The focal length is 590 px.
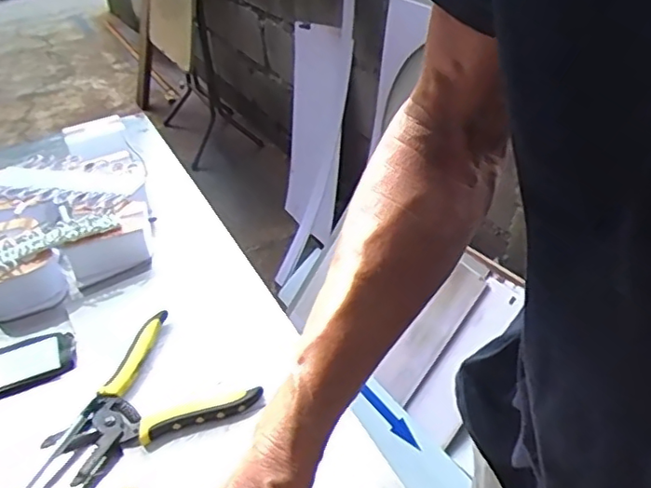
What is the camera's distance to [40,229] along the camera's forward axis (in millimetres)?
609

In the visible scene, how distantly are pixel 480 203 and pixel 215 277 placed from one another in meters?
0.930

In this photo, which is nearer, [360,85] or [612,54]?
[612,54]

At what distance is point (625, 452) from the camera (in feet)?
0.842

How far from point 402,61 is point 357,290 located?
1.148m

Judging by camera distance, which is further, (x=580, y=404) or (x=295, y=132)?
(x=295, y=132)

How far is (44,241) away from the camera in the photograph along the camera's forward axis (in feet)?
1.965

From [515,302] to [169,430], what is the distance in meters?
0.912

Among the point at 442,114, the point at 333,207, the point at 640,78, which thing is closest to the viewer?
the point at 640,78

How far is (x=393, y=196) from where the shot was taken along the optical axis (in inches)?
14.63

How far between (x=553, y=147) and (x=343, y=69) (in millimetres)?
1432

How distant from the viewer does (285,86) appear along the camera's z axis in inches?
89.22

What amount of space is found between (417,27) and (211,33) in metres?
1.301

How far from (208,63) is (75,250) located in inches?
80.72

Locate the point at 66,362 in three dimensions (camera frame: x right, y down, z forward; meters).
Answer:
(-0.241, 0.111, 0.537)

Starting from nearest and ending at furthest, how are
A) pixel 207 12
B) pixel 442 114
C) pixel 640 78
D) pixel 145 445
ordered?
1. pixel 640 78
2. pixel 442 114
3. pixel 145 445
4. pixel 207 12

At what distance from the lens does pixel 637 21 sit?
23.0 cm

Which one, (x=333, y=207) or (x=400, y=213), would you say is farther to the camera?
(x=333, y=207)

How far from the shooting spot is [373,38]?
157.7 cm

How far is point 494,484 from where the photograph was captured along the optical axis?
48.1 cm

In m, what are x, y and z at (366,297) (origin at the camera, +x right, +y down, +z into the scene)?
(0.025, 0.032, 0.359)

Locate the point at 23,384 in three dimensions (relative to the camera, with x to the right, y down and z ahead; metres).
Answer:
(-0.269, 0.125, 0.512)

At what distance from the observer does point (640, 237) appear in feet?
0.861
